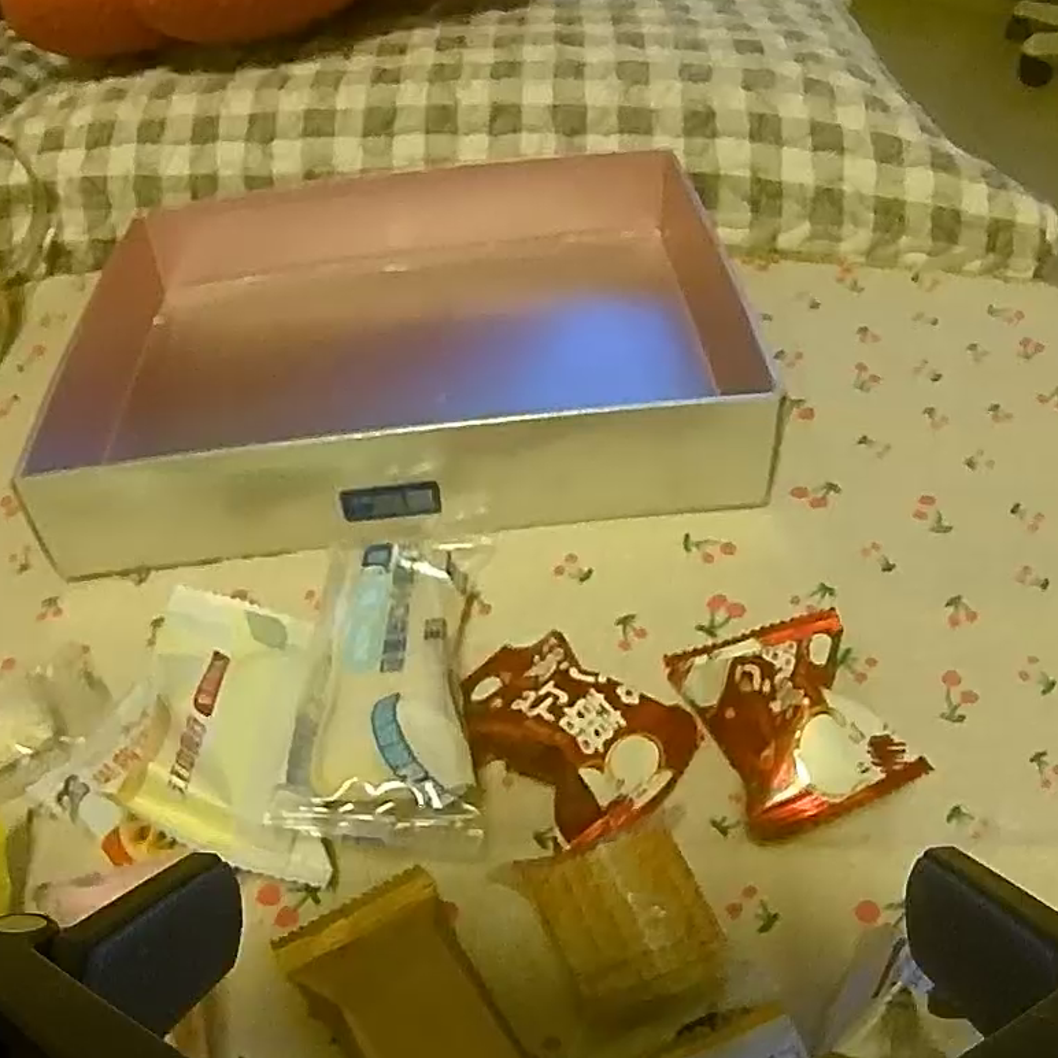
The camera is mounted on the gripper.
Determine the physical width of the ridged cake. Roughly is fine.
4 centimetres.
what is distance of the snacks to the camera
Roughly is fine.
24 centimetres.
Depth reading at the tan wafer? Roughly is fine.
22 centimetres.
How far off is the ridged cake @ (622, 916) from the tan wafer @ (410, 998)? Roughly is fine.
5 centimetres.
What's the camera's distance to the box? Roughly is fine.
40 centimetres.
